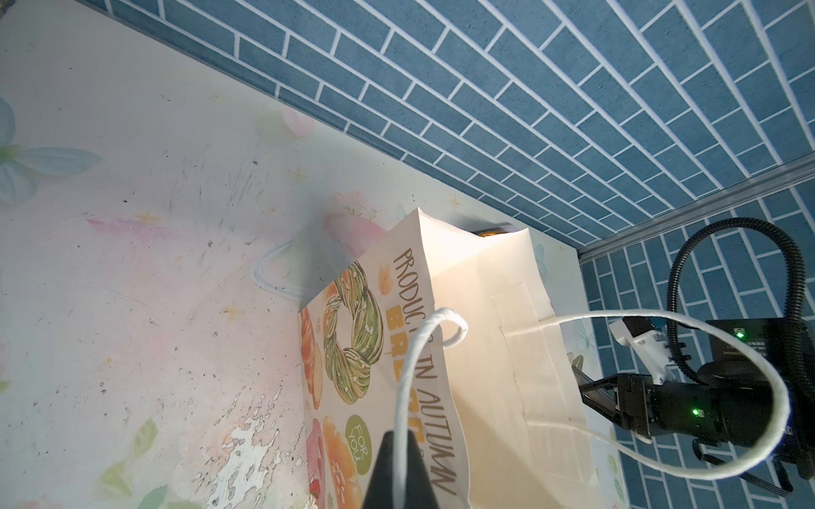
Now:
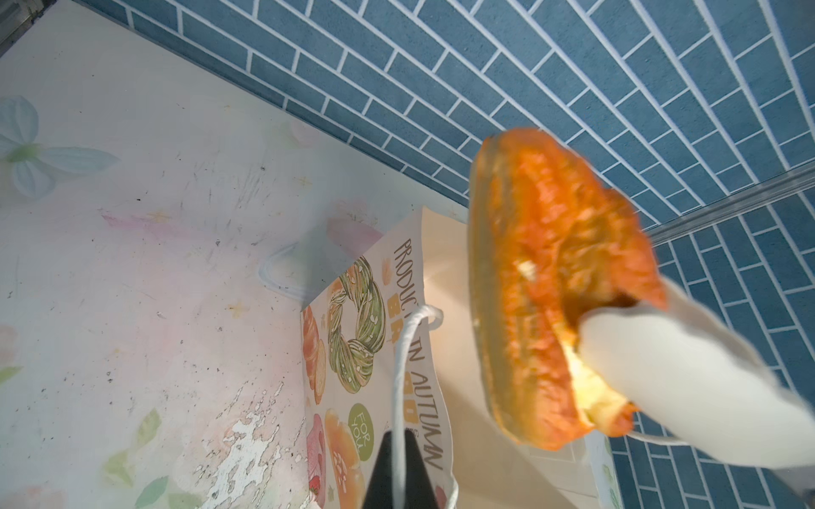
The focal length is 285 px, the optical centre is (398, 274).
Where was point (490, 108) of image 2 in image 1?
[495, 90]
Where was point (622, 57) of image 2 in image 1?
[639, 30]
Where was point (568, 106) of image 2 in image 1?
[579, 85]
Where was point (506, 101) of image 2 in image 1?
[511, 82]
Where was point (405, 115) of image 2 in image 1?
[404, 100]
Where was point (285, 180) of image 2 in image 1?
[278, 174]
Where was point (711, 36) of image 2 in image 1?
[741, 2]
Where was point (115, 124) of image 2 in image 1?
[97, 121]
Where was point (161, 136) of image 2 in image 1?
[145, 132]
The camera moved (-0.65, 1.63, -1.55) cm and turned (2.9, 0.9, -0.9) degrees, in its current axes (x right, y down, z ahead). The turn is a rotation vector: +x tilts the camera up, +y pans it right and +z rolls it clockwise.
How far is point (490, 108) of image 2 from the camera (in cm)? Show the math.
Same point in image 1: (495, 90)
Lens distortion: small, but non-square pixels can throw off triangulation
Depth: about 51.1 cm
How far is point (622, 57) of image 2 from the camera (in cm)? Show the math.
Same point in image 1: (639, 30)
Lens distortion: small, but non-square pixels can throw off triangulation
Depth: about 42.9 cm
